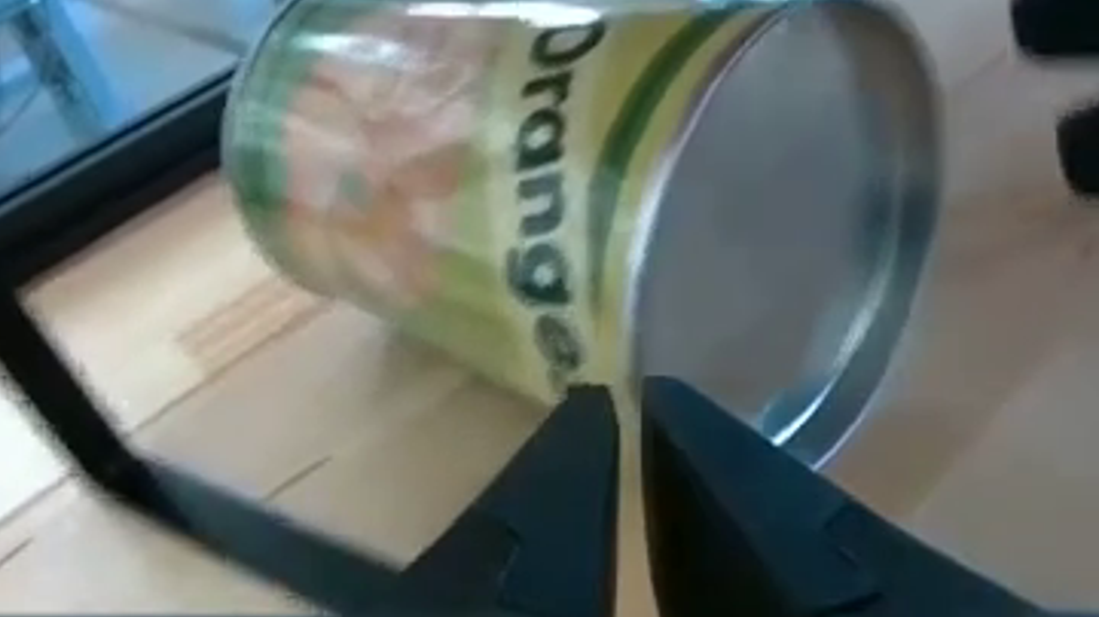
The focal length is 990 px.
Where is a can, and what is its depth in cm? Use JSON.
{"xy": [596, 169], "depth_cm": 11.2}
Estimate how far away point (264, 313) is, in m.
0.22
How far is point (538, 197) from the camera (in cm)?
11.8
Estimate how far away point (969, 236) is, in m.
0.17
